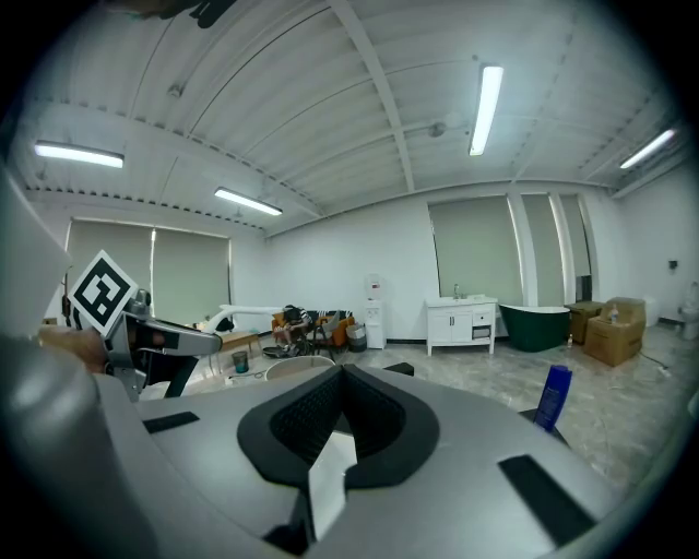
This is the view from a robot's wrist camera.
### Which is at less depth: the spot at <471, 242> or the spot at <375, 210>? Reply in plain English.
From the camera's viewpoint, the closer of the spot at <471, 242> and the spot at <375, 210> is the spot at <471, 242>.

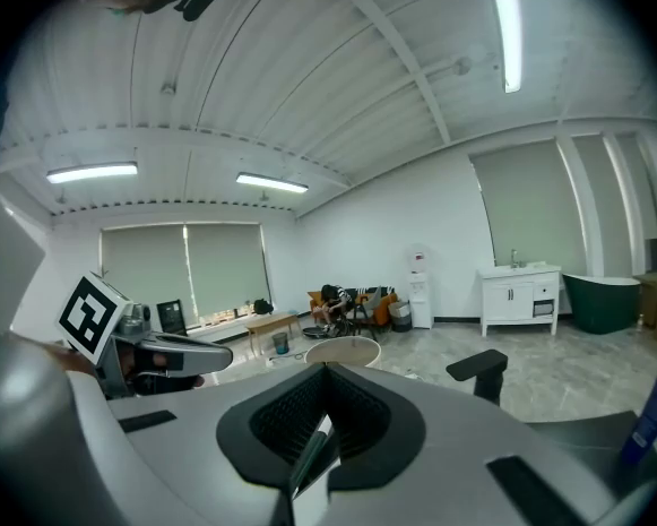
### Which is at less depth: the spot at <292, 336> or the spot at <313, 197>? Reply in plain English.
From the camera's viewpoint, the closer of the spot at <292, 336> and the spot at <313, 197> is the spot at <292, 336>.

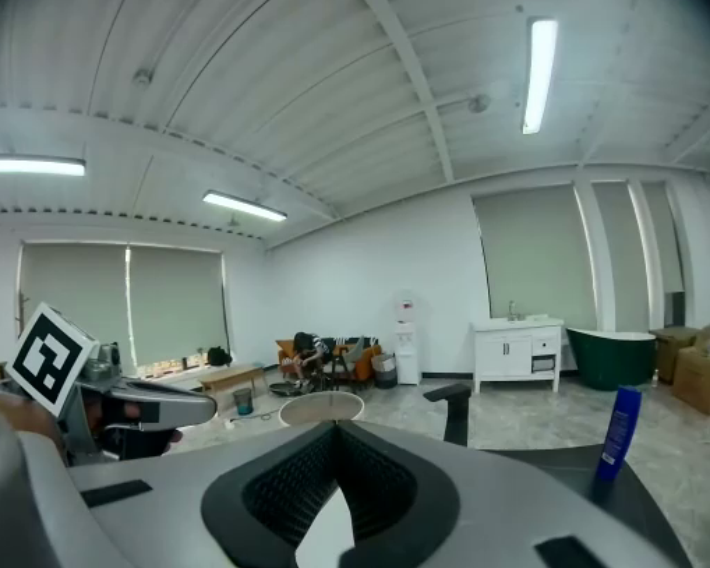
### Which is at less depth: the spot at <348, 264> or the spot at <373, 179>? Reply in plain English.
From the camera's viewpoint, the closer of the spot at <348, 264> and the spot at <373, 179> is the spot at <373, 179>.

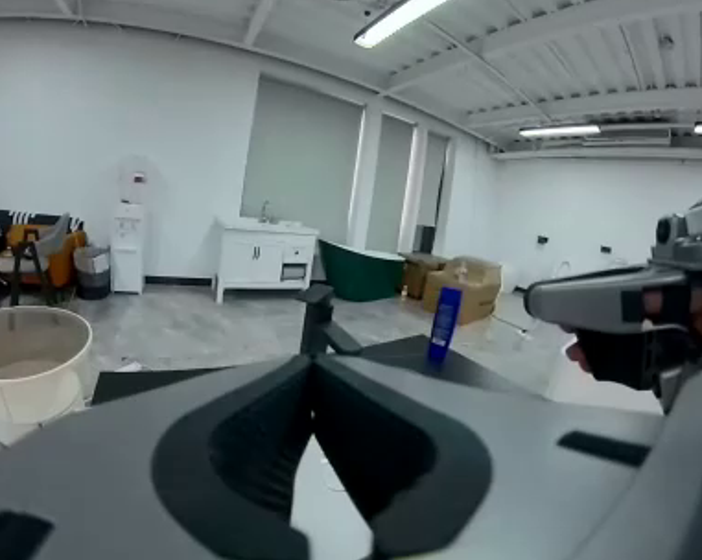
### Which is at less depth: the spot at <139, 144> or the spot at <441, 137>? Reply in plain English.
From the camera's viewpoint, the closer of the spot at <139, 144> and the spot at <441, 137> is the spot at <139, 144>.

